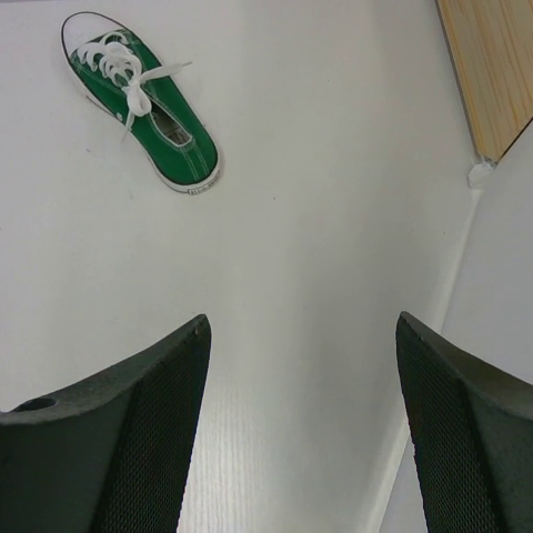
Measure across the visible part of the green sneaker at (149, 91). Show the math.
Actual span ≈ 8.5 cm
Endpoints: (119, 119), (180, 64)
Span in pixels = √((180 − 119)² + (119 − 64)²) = 82 px
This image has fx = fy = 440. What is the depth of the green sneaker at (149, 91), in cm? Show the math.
Depth = focal length × actual span / span in pixels = 440 × 8.5 / 82 = 45.6 cm
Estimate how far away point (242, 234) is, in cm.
45.0
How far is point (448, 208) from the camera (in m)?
0.47
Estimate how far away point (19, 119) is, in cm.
48.5
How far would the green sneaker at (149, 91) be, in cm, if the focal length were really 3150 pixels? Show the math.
Depth = focal length × actual span / span in pixels = 3150 × 8.5 / 82 = 326.5 cm
